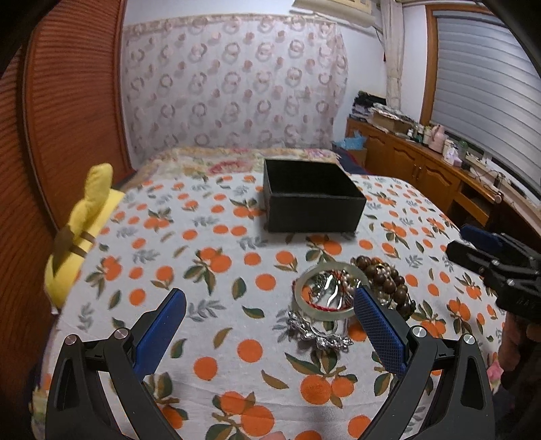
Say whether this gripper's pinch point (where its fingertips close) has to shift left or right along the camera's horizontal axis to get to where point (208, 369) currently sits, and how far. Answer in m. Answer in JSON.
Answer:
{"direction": "left", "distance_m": 0.050}

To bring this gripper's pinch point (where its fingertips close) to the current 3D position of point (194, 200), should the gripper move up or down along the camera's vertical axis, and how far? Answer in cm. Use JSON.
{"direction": "up", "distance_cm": 8.4}

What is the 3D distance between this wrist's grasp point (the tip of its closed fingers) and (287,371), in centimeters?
8.1

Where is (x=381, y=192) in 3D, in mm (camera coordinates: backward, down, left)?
(-406, -84, -245)

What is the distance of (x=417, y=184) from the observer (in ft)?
4.189

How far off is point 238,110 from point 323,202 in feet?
6.526

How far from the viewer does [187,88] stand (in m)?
1.551

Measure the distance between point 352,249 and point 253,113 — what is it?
202.9 cm

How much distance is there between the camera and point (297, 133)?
2073 mm

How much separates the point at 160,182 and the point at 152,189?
2.9 centimetres

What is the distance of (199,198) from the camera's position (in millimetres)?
334

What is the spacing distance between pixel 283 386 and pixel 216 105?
85.32 inches

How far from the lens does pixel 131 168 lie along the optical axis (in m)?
1.064

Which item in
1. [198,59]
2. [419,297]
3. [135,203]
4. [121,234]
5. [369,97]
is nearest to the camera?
[419,297]

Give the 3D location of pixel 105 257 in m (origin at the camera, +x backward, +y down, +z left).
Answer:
(-0.213, 0.036, 0.220)

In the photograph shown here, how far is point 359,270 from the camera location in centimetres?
19.8

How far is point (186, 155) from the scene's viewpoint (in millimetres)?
1229

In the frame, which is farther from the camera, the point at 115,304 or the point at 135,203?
the point at 135,203

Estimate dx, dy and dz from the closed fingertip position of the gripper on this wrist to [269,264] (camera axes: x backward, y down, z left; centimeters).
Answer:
(-10.1, 0.4, 0.0)

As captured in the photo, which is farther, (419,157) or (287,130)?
(287,130)

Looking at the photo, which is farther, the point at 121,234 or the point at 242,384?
the point at 121,234

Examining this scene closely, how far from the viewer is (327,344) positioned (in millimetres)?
148

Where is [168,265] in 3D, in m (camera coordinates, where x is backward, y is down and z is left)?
(-0.218, 0.040, 0.118)

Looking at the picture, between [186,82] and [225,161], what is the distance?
1.147 metres

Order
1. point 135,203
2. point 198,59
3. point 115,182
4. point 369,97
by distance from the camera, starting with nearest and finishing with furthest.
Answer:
1. point 135,203
2. point 115,182
3. point 198,59
4. point 369,97

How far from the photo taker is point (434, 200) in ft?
3.722

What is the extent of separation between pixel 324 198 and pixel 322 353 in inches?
6.80
